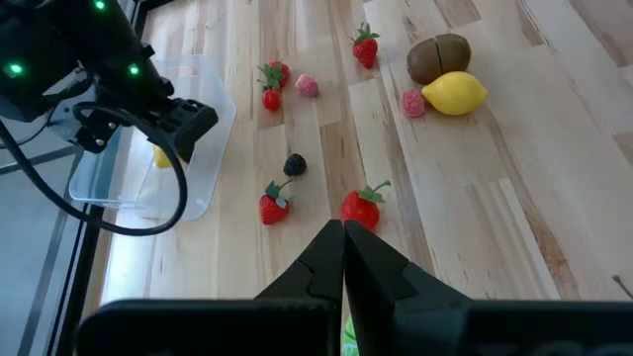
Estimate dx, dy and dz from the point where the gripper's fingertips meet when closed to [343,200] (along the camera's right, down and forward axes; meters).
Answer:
(0.015, 0.001, 0.222)

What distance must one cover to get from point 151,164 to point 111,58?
0.20m

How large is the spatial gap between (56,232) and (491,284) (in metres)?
2.11

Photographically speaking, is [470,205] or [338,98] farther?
[338,98]

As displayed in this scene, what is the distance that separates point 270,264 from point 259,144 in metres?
0.15

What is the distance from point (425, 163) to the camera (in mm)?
322

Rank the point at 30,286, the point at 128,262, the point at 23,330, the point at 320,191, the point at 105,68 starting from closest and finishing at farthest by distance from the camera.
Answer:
the point at 105,68
the point at 320,191
the point at 128,262
the point at 23,330
the point at 30,286

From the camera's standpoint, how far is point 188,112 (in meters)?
0.30

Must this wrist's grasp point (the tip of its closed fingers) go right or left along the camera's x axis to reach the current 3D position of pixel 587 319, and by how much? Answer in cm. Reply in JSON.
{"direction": "right", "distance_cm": 2.0}

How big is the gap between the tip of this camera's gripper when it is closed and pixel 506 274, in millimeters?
217

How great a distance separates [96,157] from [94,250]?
0.438ft

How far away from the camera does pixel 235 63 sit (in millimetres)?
474

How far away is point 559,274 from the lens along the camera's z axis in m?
0.25

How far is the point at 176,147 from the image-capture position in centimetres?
28.6

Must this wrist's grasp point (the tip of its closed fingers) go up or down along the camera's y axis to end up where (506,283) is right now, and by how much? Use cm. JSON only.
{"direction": "down", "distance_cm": 6.4}

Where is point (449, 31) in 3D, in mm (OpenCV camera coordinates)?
(157, -181, 383)

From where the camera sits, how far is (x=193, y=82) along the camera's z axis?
478 mm

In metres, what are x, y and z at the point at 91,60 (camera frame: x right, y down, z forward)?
(-0.186, -0.098, 0.259)

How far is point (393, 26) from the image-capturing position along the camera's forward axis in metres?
0.41

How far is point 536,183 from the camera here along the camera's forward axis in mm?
283

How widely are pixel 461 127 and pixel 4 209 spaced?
101.67 inches

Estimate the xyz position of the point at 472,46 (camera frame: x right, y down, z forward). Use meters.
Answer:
(0.175, -0.154, 0.364)

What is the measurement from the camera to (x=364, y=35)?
38.6 cm

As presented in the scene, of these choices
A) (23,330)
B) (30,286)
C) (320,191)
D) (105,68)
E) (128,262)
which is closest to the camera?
(105,68)

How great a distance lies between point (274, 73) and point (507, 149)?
0.941 feet

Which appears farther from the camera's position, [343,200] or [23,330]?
[23,330]

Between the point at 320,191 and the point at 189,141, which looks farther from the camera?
the point at 320,191
